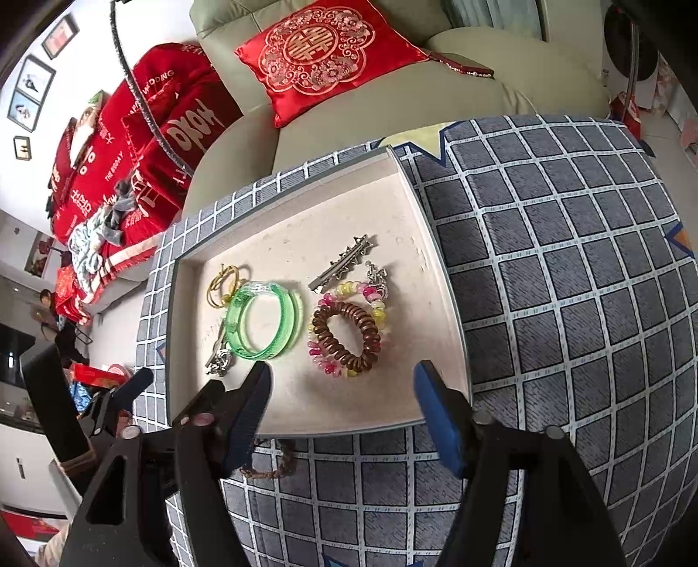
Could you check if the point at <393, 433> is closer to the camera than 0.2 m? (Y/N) Y
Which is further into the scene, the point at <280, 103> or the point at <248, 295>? The point at <280, 103>
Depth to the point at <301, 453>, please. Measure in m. 0.190 m
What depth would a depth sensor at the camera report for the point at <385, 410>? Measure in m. 0.173 m
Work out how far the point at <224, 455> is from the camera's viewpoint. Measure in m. 0.063 m
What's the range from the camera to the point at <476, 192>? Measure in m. 0.191 m
